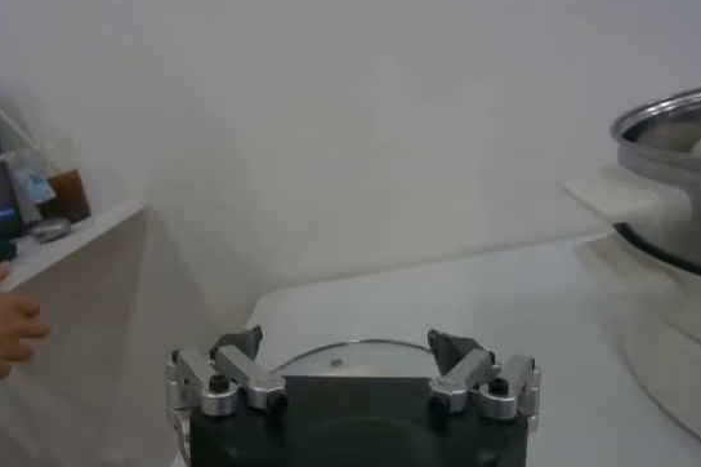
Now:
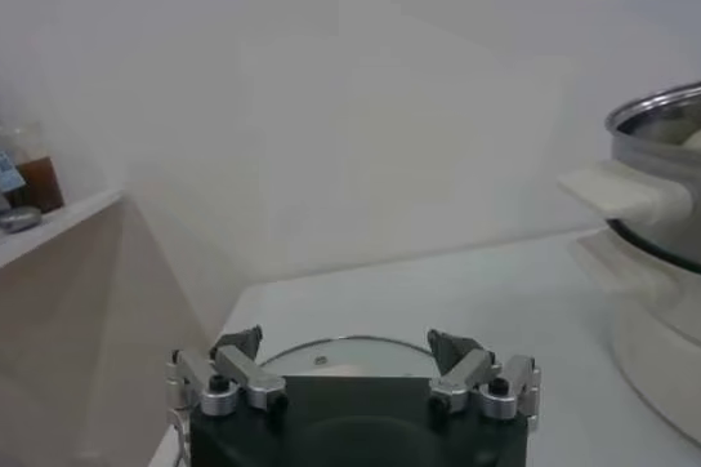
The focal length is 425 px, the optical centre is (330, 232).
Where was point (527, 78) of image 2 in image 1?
[538, 84]
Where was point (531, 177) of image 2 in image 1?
[544, 182]
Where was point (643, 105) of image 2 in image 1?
[649, 110]
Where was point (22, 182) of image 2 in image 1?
[53, 194]
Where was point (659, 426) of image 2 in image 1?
[671, 428]
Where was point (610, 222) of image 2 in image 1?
[616, 226]
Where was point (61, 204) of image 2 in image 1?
[88, 215]
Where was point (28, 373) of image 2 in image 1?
[57, 377]
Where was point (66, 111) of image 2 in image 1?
[93, 126]
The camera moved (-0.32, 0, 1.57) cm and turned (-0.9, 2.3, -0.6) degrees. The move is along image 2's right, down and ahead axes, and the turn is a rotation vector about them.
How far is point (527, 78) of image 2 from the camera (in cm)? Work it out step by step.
Match in image 1: (538, 84)
Lens distortion: small
Without the rotation = (538, 84) rotated by (0.9, -2.3, 0.6) degrees = (520, 81)
Parallax in x = 520 - 527 = -7 px, too small to triangulate
Depth ≈ 56.4 cm
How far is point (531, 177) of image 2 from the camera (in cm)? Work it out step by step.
Match in image 1: (544, 182)
Lens distortion: small
Without the rotation = (544, 182) rotated by (0.9, -2.3, 0.6) degrees = (524, 178)
Parallax in x = 524 - 531 = -7 px, too small to triangulate
Depth ≈ 61.0 cm
